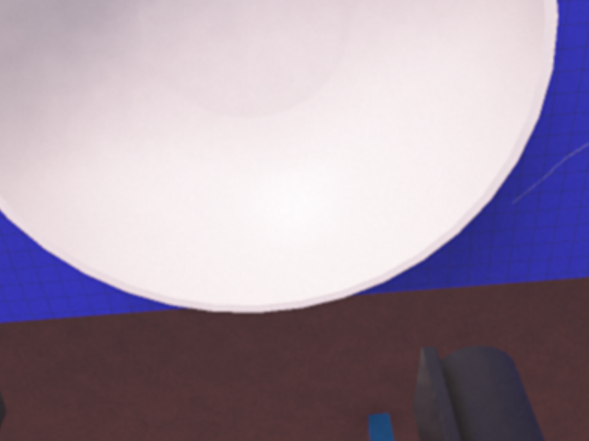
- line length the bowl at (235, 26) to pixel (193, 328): 116.2 cm
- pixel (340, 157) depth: 22.9 cm
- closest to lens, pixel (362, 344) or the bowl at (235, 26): the bowl at (235, 26)
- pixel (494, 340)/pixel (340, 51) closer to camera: pixel (340, 51)
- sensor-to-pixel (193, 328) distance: 132.5 cm
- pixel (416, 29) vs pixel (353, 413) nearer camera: pixel (416, 29)
